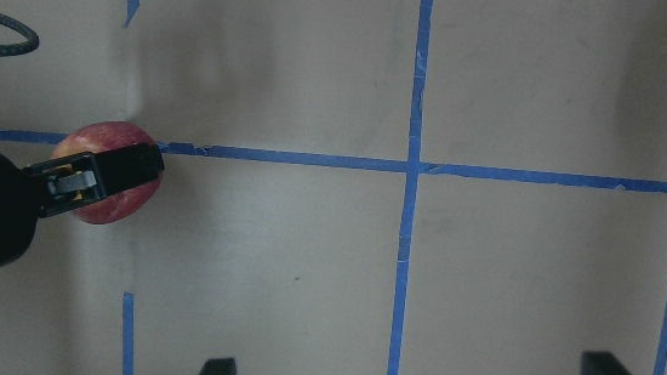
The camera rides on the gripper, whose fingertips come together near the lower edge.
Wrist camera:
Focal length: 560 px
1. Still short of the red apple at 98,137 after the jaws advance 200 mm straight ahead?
Yes
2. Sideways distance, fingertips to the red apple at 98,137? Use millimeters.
Left: 219 mm
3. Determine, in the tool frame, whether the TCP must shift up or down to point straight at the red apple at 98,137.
Up
